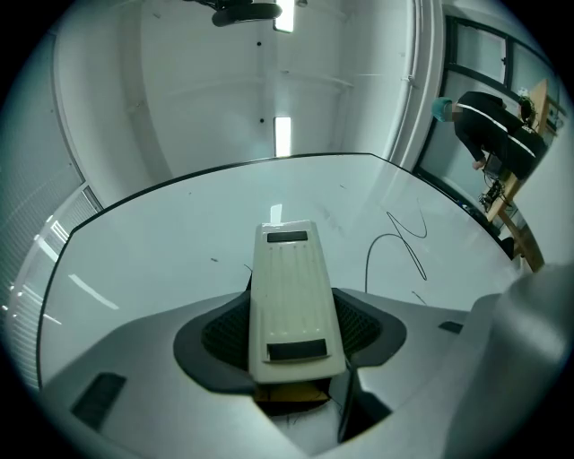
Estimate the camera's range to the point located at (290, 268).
It's about 10.2 cm away.
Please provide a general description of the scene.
A wide-angle view shows a gripper holding a pale, ribbed, elongated object with dark strips near its ends, above a glossy white surface with a dark edge. A thin dark line curves across the surface, and pale walls with bright lights are visible beyond it. At the right, a person in dark clothing and a teal head covering bends over beside a wooden structure and some equipment.
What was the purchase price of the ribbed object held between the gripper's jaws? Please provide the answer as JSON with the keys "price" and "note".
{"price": null, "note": "The purchase price cannot be determined from the photo."}
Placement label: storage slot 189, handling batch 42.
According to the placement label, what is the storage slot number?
The storage slot number is 189.
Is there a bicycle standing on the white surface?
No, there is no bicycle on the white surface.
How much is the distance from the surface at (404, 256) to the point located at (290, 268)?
Roughly 15.9 cm.
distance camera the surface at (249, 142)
The depth is 166.0 cm.
